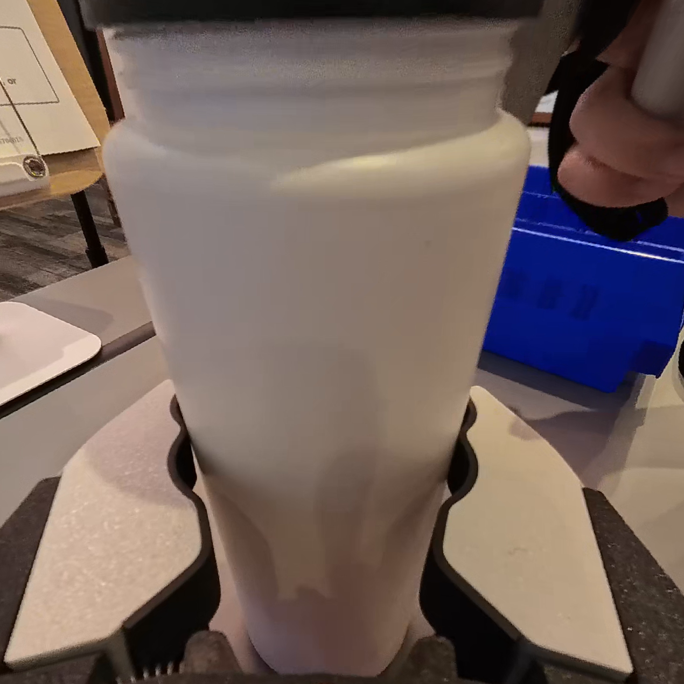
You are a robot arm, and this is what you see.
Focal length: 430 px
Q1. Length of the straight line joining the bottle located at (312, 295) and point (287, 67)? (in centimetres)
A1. 2.6 centimetres.

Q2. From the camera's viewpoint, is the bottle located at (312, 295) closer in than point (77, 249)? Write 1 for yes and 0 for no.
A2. 1

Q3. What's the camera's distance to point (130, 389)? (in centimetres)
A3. 31.3 centimetres.

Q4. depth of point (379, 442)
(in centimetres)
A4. 8.1 centimetres.

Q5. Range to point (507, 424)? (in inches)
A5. 4.2 inches.

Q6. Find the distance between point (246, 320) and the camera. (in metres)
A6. 0.067 metres.

